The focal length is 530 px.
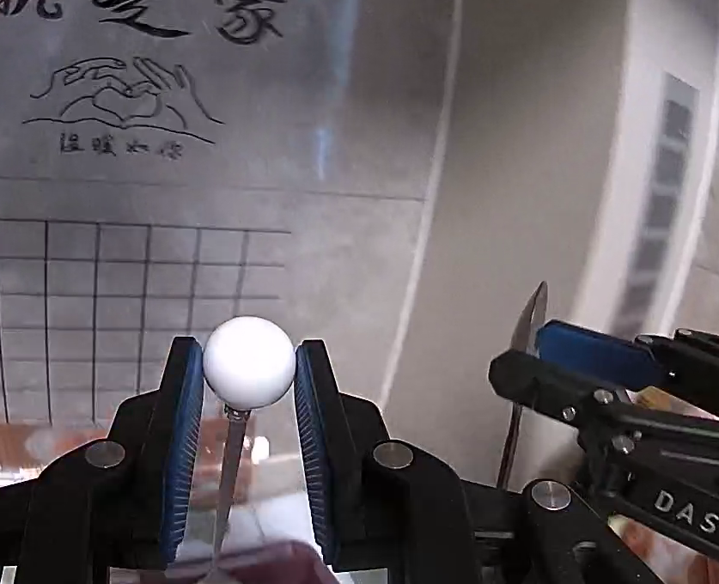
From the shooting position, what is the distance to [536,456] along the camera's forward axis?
1.424 ft

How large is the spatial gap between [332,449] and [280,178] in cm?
36.7

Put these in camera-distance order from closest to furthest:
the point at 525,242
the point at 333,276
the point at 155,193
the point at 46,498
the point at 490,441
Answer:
the point at 46,498 → the point at 155,193 → the point at 525,242 → the point at 490,441 → the point at 333,276

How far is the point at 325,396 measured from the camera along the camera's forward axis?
99mm

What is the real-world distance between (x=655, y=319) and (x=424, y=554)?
1.623ft

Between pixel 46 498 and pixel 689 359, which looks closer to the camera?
pixel 46 498

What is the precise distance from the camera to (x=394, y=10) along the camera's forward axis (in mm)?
418

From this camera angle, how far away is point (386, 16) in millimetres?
416

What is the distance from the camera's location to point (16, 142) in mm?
307

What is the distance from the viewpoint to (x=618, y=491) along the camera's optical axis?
5.09 inches

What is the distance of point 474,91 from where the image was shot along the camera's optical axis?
0.451 metres

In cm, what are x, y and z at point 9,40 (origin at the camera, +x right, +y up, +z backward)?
(-23.7, 17.1, -27.4)

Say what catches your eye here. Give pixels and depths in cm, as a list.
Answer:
- white-knobbed spoon (248, 363): 10.9 cm

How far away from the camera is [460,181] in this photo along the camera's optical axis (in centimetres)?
48.0

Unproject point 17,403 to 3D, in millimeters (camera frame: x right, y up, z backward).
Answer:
(-289, -109, -384)

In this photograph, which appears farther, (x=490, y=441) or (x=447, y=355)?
(x=447, y=355)

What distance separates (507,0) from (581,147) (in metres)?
0.152

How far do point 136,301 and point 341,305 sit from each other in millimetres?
195
